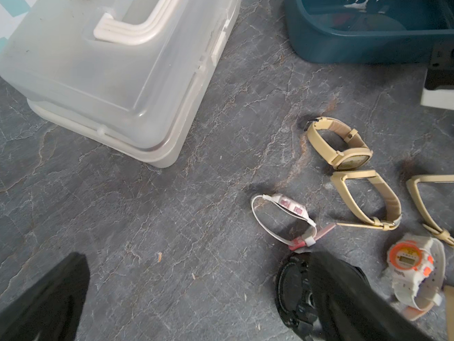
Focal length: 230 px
For the gripper to line itself up with the white handle located at x=142, y=31, does it need to move left or right?
=> left
Is the loose watches located at x=408, y=258 positioned on the right or on the left of the white handle located at x=142, y=31, as seen in the image?
=> right
Measured from the loose watches located at x=408, y=258, is the white handle located at x=142, y=31 up or down in the camera frame?
=> up
